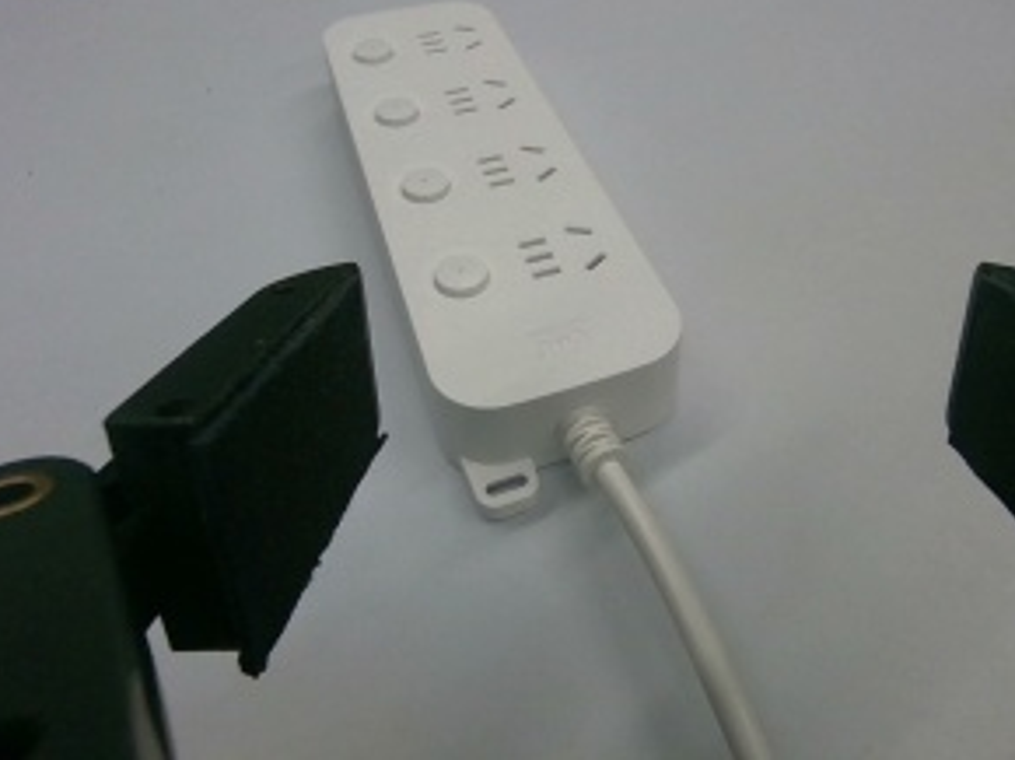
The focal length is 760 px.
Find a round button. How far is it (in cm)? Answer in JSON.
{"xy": [460, 278], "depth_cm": 20.4}
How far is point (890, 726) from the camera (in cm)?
15.9
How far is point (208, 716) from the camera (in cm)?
15.7
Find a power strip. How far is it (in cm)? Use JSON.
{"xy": [544, 313], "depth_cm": 19.9}
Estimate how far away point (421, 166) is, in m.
0.24
